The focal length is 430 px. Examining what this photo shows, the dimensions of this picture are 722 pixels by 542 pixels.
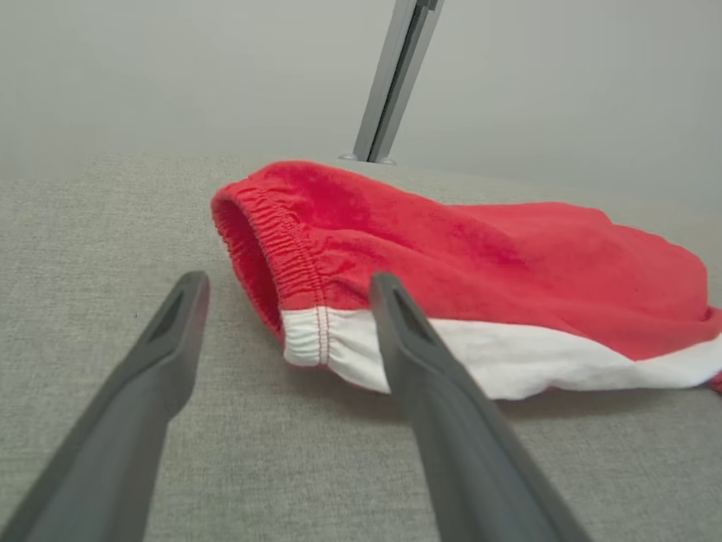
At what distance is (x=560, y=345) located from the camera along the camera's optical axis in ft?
0.592

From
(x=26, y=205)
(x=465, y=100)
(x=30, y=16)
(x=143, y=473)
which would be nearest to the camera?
(x=143, y=473)

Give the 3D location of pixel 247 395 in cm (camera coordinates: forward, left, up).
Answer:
(17.7, 4.8, -5.3)

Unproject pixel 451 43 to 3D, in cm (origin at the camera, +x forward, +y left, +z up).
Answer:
(63.8, -13.3, 33.8)

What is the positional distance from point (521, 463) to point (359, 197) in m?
0.137

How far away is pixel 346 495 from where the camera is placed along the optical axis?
16.1 centimetres

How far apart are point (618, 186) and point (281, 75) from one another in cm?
68.9

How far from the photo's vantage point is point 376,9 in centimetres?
58.1

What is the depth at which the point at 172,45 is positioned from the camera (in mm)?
540

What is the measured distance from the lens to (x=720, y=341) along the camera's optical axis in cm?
24.3

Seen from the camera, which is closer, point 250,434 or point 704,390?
point 250,434

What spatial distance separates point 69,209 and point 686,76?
0.942 m

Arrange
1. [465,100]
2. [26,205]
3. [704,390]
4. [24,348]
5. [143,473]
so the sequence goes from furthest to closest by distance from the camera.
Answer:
1. [465,100]
2. [704,390]
3. [26,205]
4. [24,348]
5. [143,473]

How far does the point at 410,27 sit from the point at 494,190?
356 mm

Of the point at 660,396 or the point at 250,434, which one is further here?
the point at 660,396

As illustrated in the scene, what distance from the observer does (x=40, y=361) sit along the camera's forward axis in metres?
0.160

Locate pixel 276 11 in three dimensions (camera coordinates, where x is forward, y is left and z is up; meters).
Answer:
(0.549, 0.112, 0.352)

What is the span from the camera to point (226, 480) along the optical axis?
151mm

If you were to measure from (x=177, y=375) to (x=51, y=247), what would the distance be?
7.53 inches

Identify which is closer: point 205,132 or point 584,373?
point 584,373

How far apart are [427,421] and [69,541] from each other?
0.054 metres

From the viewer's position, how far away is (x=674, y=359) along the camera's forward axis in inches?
8.69

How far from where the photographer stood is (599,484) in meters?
0.197
